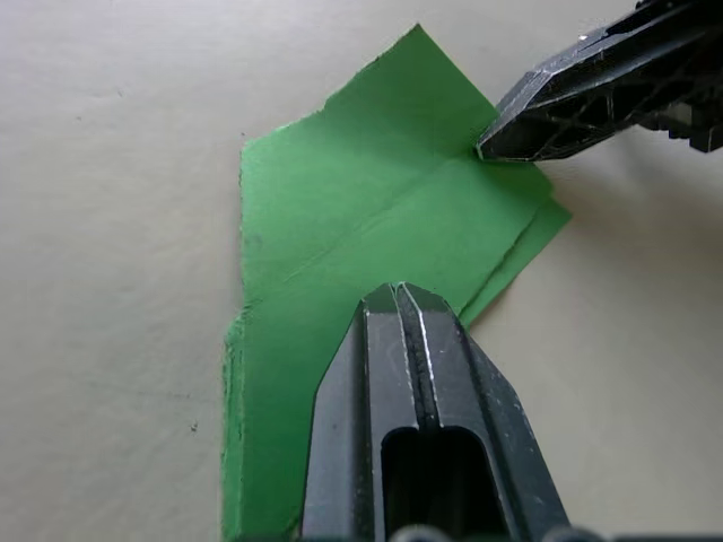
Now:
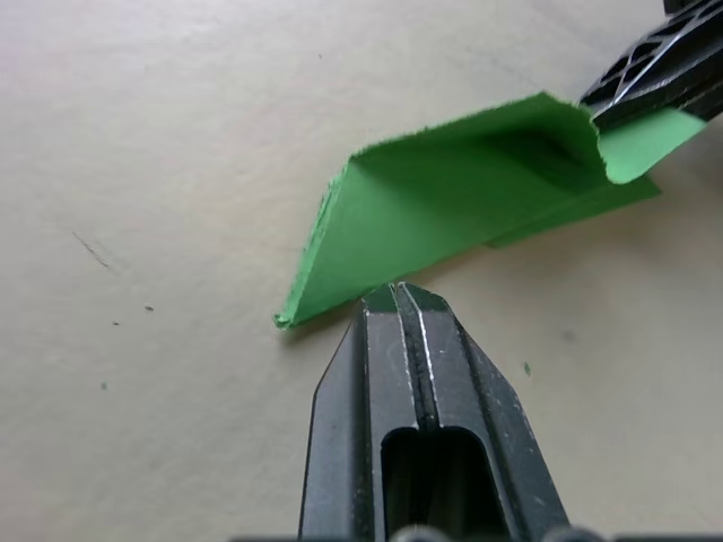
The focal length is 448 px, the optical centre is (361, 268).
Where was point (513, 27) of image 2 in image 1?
hidden
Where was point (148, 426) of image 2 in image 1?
out of view
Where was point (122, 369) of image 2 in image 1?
out of view
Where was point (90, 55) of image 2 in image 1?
out of view
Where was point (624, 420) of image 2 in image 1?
out of view
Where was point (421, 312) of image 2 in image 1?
on the gripper
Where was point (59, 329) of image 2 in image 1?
out of view
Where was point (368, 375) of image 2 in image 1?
on the gripper
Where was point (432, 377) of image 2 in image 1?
on the gripper
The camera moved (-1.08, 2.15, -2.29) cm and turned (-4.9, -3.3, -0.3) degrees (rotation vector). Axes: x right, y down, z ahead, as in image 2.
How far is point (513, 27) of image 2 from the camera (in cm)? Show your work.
In image 1: hidden, so can't triangulate
Depth ~ 19.9 cm
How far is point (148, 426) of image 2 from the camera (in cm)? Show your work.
In image 1: out of view, so can't triangulate
Depth ~ 8.9 cm
